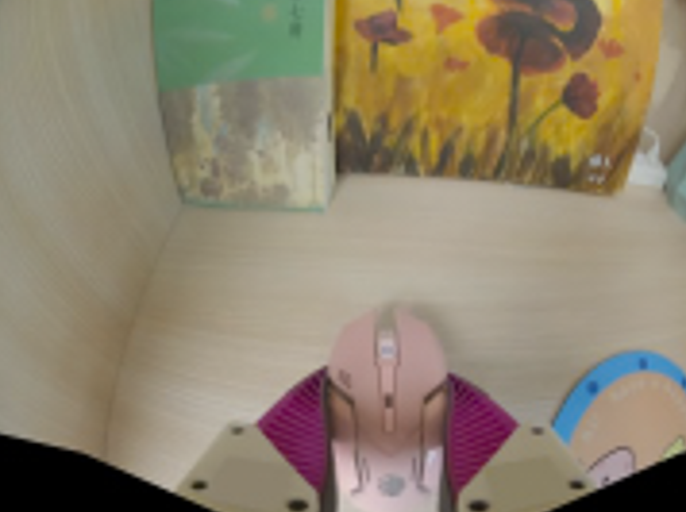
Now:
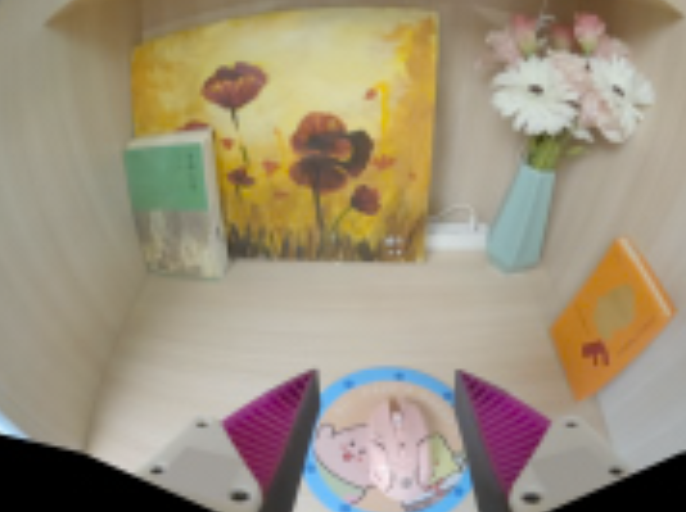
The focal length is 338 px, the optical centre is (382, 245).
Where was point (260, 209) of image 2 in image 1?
[412, 87]
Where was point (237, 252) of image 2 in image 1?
[351, 163]
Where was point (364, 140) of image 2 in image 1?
[591, 11]
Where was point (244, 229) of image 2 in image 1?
[375, 120]
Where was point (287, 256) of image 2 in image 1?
[444, 170]
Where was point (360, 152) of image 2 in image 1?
[585, 25]
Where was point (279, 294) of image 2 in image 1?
[444, 235]
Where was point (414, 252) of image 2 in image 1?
[615, 181]
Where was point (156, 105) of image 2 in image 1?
out of view
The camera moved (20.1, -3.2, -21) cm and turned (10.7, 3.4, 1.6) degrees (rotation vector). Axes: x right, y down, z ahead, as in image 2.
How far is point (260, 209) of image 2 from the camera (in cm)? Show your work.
Match in image 1: (412, 87)
Lens distortion: too large to triangulate
Estimated depth ≈ 51.4 cm
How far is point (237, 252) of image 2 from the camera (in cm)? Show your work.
Match in image 1: (351, 163)
Lens distortion: too large to triangulate
Estimated depth ≈ 55.1 cm
